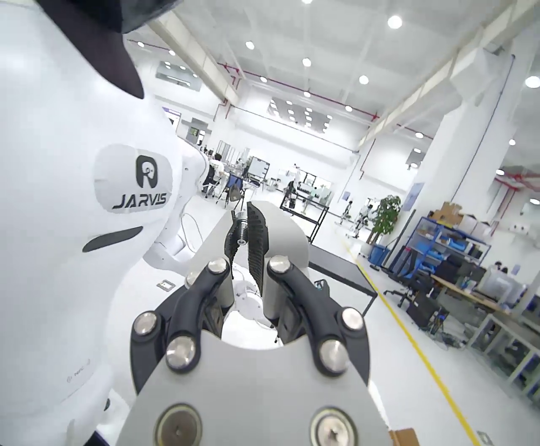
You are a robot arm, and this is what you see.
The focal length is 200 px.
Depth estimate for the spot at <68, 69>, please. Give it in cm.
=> 14.4
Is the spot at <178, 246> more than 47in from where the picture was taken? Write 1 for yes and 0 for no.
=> 0
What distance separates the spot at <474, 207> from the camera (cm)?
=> 430.2
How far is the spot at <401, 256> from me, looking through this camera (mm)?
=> 4870
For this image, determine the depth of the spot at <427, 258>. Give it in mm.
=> 4270
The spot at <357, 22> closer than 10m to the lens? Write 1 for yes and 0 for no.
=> 1
